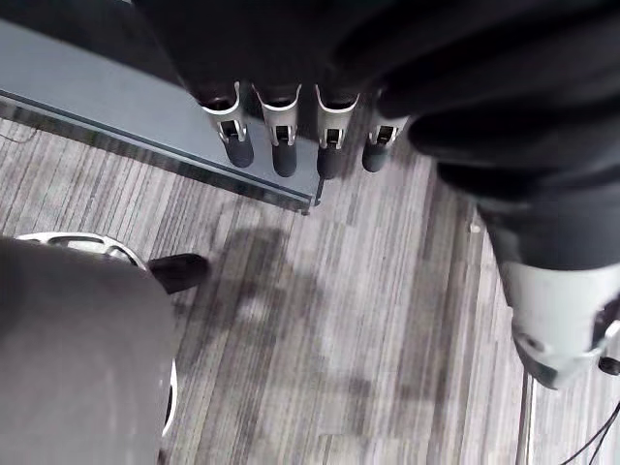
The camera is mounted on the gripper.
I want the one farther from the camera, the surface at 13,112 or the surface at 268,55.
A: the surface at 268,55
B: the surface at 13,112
B
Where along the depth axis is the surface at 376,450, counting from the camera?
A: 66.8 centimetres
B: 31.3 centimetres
A
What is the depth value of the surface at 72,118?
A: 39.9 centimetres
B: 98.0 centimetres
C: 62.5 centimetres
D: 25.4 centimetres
A
